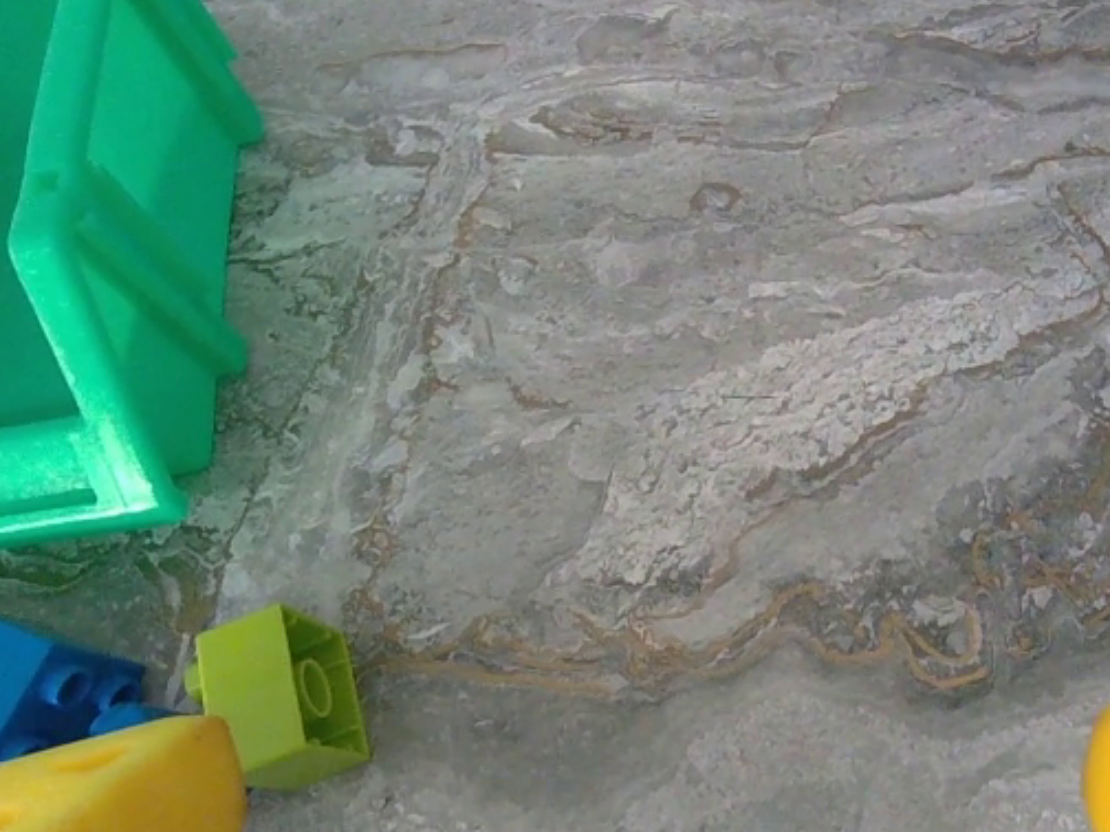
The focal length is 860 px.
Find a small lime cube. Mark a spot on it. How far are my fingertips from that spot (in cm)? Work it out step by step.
Where the fingertips would meet: pixel (664, 753), depth ≈ 9.3 cm
Small lime cube: pixel (283, 692), depth ≈ 17.3 cm
Forward = object depth − fingertip depth = 17.3 − 9.3 = 8.0 cm
Right of the fingertips ≈ -7.6 cm
Down from the fingertips ≈ 1.8 cm
Straight-line distance = √(forward² + right² + down²) = √(8.0² + (-7.6)² + 1.8²) = 11.2 cm
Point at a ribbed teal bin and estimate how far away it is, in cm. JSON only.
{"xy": [80, 230], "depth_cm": 17.7}
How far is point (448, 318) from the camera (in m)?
0.246
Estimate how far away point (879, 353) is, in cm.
22.5
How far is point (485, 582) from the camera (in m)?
0.211
